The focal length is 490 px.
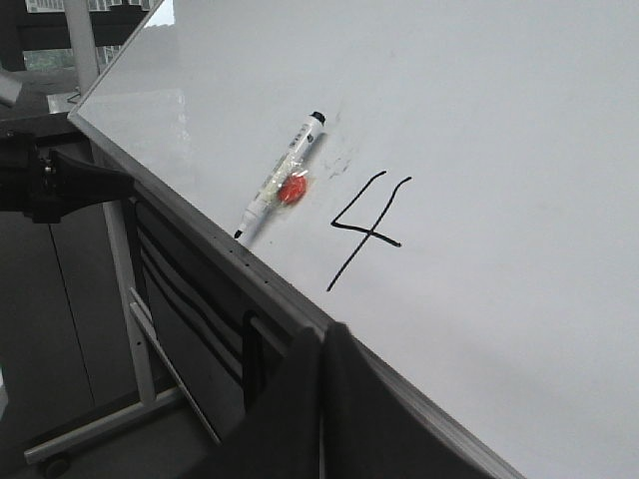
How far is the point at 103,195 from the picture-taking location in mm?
446

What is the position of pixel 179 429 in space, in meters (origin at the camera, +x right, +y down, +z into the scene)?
(-0.387, 0.538, 1.322)

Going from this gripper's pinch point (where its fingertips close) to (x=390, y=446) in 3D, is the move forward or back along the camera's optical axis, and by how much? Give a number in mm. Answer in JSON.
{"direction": "back", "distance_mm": 50}

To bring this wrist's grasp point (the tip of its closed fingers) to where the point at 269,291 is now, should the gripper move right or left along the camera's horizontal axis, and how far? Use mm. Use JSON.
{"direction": "left", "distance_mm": 43}

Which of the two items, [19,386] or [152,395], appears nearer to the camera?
[19,386]

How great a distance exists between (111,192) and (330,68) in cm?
24.0

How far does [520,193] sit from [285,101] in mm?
283

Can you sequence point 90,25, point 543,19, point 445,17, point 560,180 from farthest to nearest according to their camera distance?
point 90,25, point 445,17, point 543,19, point 560,180

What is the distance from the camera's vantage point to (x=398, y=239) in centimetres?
33.8

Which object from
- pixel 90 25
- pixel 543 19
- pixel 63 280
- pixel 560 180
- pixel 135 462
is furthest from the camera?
pixel 135 462

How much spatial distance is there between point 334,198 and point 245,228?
81 mm

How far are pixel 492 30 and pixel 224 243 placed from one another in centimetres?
28.6

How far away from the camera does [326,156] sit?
42.6 centimetres

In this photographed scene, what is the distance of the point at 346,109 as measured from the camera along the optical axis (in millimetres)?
440

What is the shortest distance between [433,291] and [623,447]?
122 millimetres

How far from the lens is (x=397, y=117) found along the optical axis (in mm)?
395

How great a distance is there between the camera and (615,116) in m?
0.287

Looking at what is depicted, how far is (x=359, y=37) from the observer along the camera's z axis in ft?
1.576

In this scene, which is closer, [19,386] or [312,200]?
[312,200]

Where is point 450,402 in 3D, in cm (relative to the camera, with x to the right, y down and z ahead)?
(6.9, 9.4, 26.6)

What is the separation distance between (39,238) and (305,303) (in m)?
0.868

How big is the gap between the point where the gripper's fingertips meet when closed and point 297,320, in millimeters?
235

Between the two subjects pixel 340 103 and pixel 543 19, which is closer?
pixel 543 19

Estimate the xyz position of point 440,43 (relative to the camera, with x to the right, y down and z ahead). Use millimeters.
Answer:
(97, -153, 406)

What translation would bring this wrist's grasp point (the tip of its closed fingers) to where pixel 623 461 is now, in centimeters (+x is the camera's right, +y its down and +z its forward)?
(12.9, 6.9, 9.5)

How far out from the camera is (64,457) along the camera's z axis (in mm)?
1243

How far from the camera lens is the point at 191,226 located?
1.609ft
